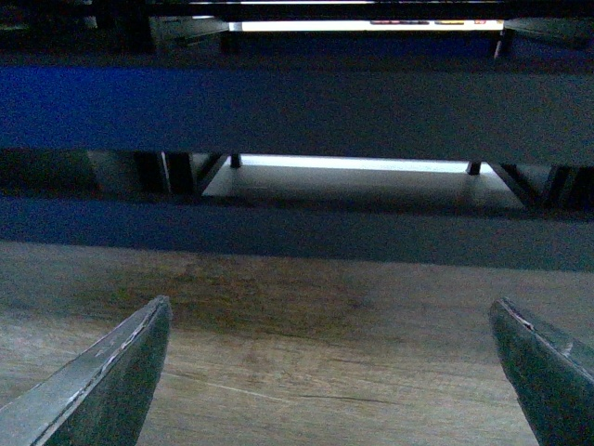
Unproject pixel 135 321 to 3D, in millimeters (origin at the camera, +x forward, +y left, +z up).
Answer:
(85, 37, -22)

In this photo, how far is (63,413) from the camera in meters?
0.06

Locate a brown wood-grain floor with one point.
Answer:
(297,361)

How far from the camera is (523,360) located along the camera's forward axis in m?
0.09

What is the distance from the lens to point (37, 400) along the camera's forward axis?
0.207 ft

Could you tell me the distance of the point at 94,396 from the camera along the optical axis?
68mm

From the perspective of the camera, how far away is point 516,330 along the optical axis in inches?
3.49

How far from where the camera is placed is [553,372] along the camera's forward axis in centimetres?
7.8

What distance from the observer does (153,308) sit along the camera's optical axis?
90 millimetres

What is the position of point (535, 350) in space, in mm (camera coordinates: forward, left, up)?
(82, -54, -28)

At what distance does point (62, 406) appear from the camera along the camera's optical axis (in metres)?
0.06
